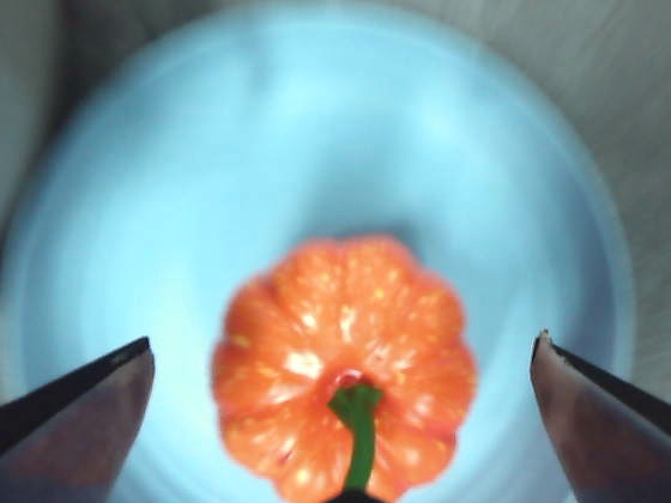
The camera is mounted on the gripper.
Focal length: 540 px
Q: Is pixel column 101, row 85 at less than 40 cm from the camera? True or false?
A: true
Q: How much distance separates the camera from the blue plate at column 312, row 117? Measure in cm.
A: about 20.0 cm
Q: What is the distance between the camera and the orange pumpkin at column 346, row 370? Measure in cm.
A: about 14.3 cm
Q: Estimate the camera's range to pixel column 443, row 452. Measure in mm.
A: about 146 mm
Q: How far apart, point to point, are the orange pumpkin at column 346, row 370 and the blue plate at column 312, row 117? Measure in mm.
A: about 100 mm
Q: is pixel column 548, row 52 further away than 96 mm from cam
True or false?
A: true
